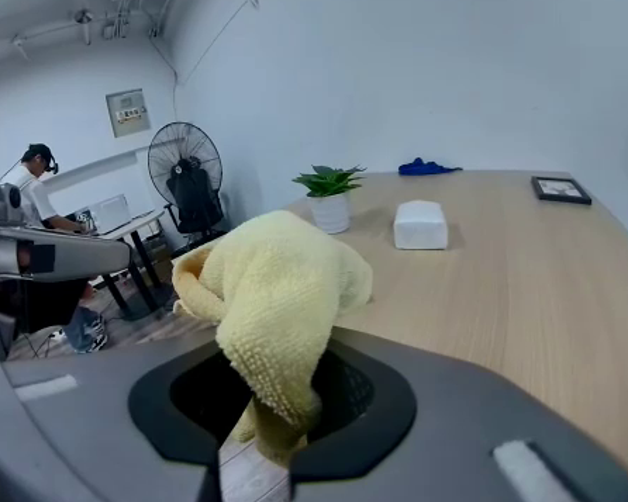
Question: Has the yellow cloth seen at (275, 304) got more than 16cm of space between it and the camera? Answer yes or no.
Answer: no

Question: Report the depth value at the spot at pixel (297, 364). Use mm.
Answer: 76mm

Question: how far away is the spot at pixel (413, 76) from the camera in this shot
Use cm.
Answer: 71.1cm

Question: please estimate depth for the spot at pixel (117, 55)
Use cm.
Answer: 126.1cm

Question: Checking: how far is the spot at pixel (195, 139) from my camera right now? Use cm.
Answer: 163.5cm

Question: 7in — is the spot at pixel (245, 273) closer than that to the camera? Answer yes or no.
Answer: yes

